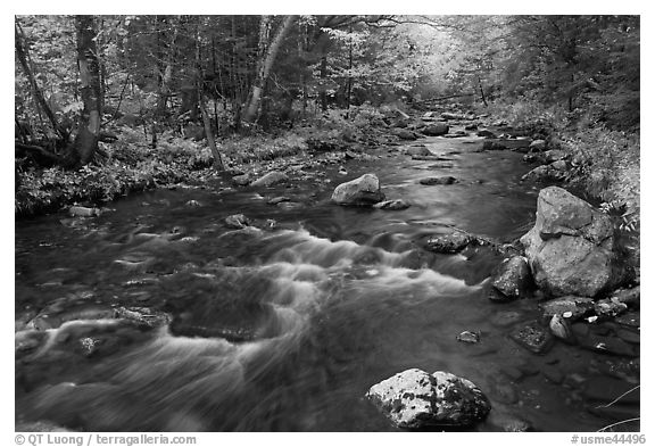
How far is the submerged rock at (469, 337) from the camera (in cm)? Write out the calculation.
Opposite edges: (456, 335), (480, 339)
Real span: about 24.6 cm
Span in the image = sqrt((480 - 456)^2 + (339 - 335)^2) = 24 px
Focal length: about 440 px
Depth = focal length * real span / span in the image = 440 * 24.6 / 24 = 451.0 cm
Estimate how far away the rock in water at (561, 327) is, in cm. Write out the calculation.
Opposite edges: (558, 313), (558, 338)
Real span: about 25.2 cm
Span in the image = 338 - 313 = 25 px
Depth = focal length * real span / span in the image = 440 * 25.2 / 25 = 443.5 cm
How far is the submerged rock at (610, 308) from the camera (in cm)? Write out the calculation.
Opposite edges: (594, 312), (627, 305)
Real span: about 35.9 cm
Span in the image = sqrt((627 - 594)^2 + (312 - 305)^2) = 34 px
Depth = focal length * real span / span in the image = 440 * 35.9 / 34 = 464.6 cm
